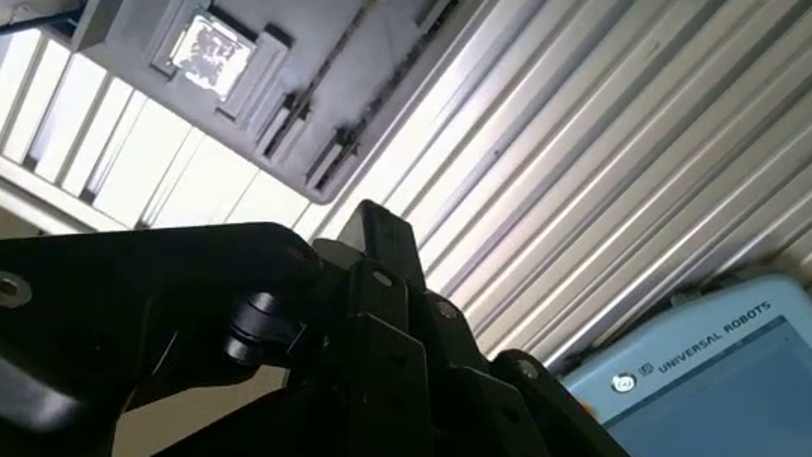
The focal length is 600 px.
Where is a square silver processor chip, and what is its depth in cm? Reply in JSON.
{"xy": [213, 55], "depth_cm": 32.4}
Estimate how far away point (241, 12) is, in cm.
32.3
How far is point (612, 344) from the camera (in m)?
0.413
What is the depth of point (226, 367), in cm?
10.5
